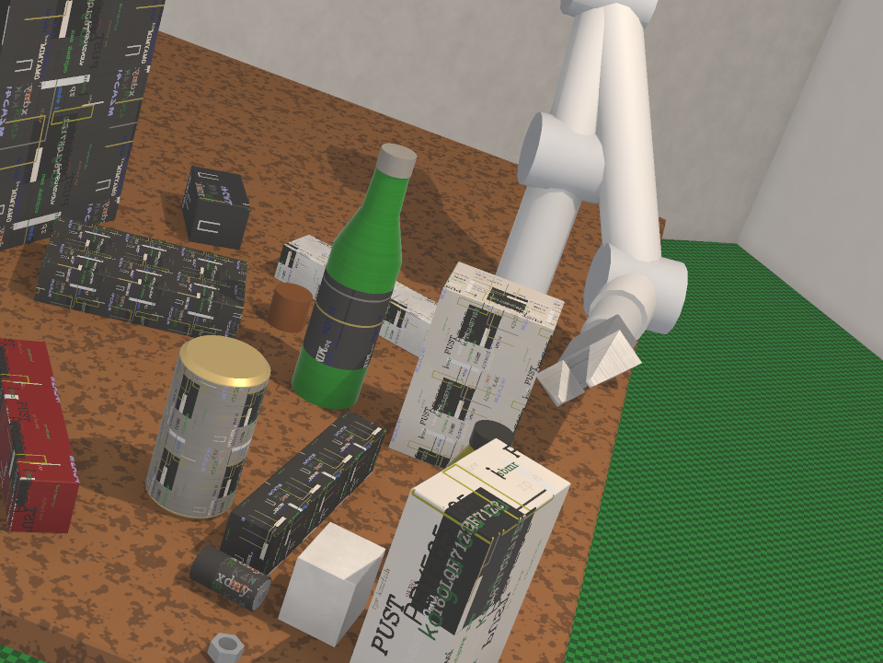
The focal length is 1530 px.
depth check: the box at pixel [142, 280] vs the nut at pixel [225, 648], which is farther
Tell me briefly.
That's the box.
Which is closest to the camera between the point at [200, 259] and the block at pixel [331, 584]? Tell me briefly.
That's the block at pixel [331, 584].
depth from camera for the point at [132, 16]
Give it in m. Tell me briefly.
Depth: 1.38 m.
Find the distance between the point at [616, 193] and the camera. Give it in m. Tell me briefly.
Depth: 1.43 m.
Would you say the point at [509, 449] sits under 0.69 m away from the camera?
No
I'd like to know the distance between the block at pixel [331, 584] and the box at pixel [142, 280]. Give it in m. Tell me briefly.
0.42 m
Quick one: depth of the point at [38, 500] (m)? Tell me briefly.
The point at [38, 500] sits about 1.03 m away.
